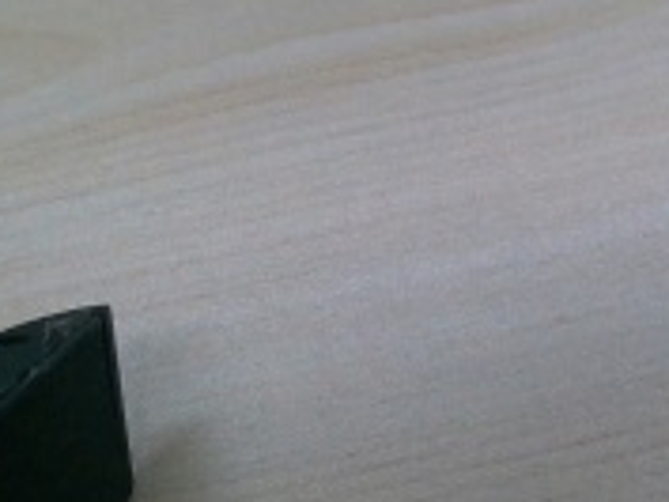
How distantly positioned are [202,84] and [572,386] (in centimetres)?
7.4

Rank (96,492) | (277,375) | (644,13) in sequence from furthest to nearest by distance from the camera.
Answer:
(644,13)
(277,375)
(96,492)

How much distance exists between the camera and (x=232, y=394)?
0.353 feet

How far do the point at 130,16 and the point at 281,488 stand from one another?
0.084m

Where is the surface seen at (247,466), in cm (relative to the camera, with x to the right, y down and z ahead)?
(-1.0, 2.7, 10.3)

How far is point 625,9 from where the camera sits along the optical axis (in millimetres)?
130

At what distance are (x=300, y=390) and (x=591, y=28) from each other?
74 mm

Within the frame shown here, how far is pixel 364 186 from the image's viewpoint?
120mm

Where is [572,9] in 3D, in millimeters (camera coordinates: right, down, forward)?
(39, -39, 131)

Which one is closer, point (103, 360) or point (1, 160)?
point (103, 360)

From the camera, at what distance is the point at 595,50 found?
4.99 inches

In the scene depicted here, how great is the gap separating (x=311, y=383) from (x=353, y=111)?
0.044 m

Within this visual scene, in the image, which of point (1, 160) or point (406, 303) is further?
point (1, 160)

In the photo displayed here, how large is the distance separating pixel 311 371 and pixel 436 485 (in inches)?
0.87

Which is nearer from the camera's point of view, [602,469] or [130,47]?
[602,469]

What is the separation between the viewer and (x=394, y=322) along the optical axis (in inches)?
4.29

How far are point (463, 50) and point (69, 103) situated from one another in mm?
62

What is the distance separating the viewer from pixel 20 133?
134 millimetres

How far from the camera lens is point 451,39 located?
0.132 meters

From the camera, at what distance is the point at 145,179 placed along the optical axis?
12.6 cm

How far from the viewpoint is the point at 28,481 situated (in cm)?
7.5

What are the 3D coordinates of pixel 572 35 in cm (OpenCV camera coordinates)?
(3.8, -3.4, 12.9)

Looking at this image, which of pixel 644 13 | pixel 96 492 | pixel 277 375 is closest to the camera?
pixel 96 492
